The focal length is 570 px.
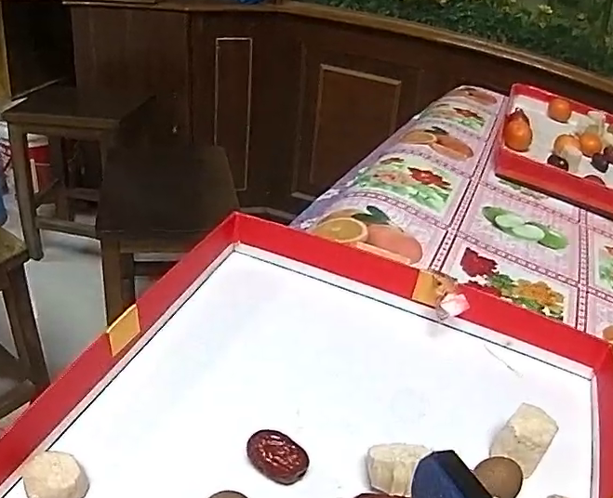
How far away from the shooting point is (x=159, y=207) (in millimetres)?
1002

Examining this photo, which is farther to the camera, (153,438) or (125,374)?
(125,374)

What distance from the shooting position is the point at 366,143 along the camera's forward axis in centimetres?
155.6

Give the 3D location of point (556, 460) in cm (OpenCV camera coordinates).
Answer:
(13.6, 10.4, 26.6)

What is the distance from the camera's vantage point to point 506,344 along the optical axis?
0.333 m

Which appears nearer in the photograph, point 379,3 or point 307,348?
point 307,348

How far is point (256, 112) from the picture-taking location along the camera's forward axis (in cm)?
159.5

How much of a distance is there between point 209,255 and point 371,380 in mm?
122

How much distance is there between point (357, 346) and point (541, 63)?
1233 mm

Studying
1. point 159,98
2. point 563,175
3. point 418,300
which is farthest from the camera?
point 159,98

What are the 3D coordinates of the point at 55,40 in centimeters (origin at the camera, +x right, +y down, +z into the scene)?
(-90.2, -80.7, 191.1)

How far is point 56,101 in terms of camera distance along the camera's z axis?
1.419 meters

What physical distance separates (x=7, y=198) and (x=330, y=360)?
178.0 centimetres

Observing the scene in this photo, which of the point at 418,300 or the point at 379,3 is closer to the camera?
the point at 418,300

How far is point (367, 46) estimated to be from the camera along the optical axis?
142.5 centimetres

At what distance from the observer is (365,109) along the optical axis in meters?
1.508

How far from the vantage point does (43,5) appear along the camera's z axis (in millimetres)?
1823

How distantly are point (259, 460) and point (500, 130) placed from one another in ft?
1.625

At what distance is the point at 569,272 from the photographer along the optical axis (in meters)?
0.444

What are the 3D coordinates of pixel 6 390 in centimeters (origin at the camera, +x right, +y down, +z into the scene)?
(-61.7, 29.7, 105.5)

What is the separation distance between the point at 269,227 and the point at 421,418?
0.499ft

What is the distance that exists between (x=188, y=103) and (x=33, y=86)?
792 millimetres

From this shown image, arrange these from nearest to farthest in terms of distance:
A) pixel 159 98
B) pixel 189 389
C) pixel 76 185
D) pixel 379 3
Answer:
1. pixel 189 389
2. pixel 379 3
3. pixel 159 98
4. pixel 76 185
